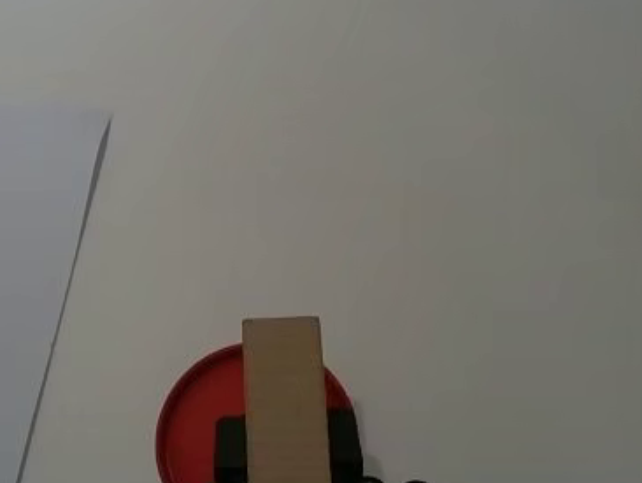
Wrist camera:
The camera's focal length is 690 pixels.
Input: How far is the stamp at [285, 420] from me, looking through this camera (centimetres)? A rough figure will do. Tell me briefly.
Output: Somewhere near 16 cm.
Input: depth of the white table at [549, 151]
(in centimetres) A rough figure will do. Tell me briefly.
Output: The camera is 29 cm from the white table at [549, 151].
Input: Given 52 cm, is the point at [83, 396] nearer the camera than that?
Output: Yes
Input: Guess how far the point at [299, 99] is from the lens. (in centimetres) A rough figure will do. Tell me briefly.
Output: That's 30 cm.
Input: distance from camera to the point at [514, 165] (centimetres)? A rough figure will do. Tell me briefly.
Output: I'd estimate 29 cm.
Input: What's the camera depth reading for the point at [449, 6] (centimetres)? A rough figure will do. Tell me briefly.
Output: 32 cm or so.
